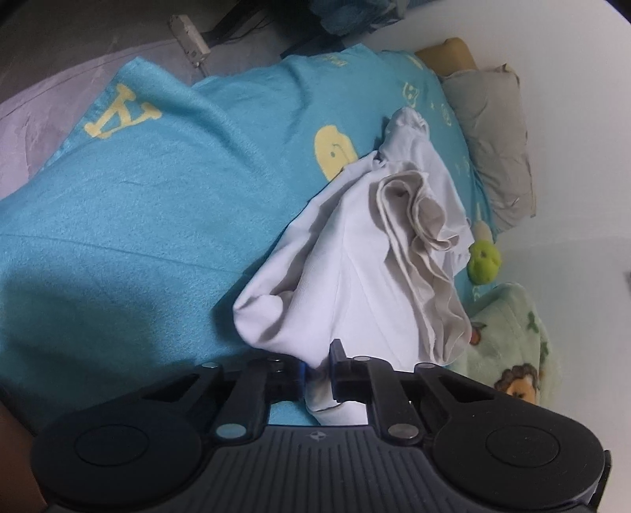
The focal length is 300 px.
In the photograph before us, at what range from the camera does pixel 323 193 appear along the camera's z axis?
21.9 cm

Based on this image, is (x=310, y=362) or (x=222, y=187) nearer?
(x=310, y=362)

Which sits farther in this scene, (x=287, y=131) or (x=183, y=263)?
(x=287, y=131)

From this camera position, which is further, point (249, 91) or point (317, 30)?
point (317, 30)

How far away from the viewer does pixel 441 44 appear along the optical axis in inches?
30.95

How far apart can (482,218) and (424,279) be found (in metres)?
0.892

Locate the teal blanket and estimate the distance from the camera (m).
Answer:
(157, 197), 0.131 m

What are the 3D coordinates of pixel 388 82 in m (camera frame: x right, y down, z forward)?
(0.119, -0.333, 0.416)

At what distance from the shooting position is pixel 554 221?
1127 millimetres

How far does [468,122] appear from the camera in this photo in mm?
876

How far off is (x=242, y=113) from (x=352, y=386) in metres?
0.193

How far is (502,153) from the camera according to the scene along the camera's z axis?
892mm

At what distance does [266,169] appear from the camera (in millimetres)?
184

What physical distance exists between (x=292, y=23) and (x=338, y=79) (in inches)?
37.10

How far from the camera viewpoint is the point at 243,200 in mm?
169

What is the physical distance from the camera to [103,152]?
0.116 metres

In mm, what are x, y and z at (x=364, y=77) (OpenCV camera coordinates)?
(68, -296, 362)

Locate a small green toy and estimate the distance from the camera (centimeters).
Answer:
(484, 260), 69.2 centimeters

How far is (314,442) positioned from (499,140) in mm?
1192

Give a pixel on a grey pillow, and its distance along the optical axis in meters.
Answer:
(493, 138), 0.873 meters
